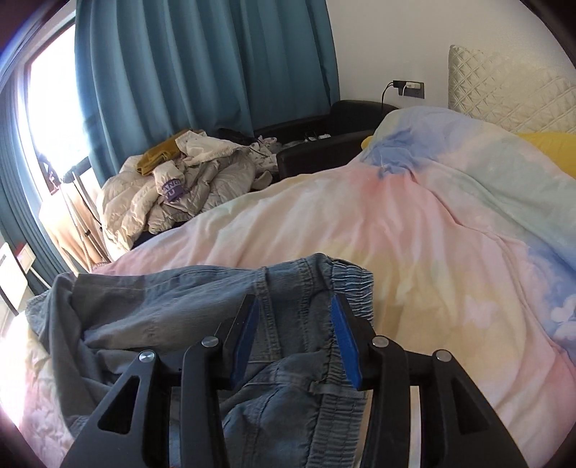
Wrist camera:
### Which of these two is further from the camera: the spot at pixel (122, 312), the spot at pixel (353, 98)?
the spot at pixel (353, 98)

### What distance separates the spot at pixel (257, 257) from the camera?
approximately 36.2 centimetres

### What's the z-distance of the spot at pixel (439, 100) from the camera?
approximately 67.2 centimetres

### How far is the spot at pixel (459, 149) from where the picture was taken?
approximately 34.8 centimetres

### How far do you reckon the spot at pixel (353, 98) is from the spot at pixel (439, 100)?
approximately 69.1 centimetres

### Along the viewing direction, how far away is the spot at pixel (126, 285)?
approximately 32.3 centimetres

### The spot at pixel (345, 193) is less than 20 centimetres from camera, true? Yes or no?
no

